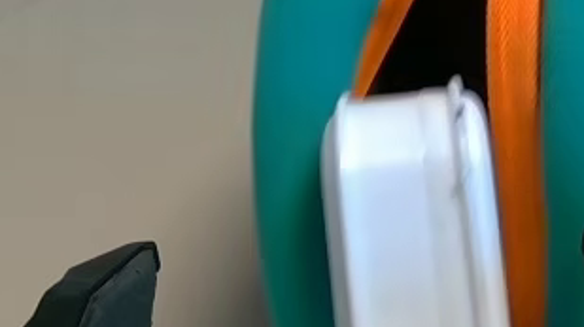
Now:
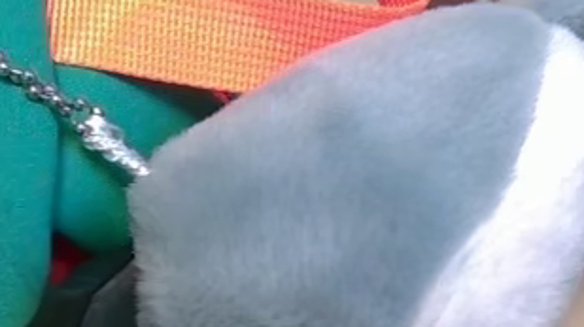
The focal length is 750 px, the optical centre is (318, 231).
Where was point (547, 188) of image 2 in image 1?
out of view
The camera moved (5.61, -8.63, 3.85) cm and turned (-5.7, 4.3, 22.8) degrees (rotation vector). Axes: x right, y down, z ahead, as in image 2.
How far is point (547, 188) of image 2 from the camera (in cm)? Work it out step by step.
In image 1: out of view, so can't triangulate
Depth: about 10.6 cm
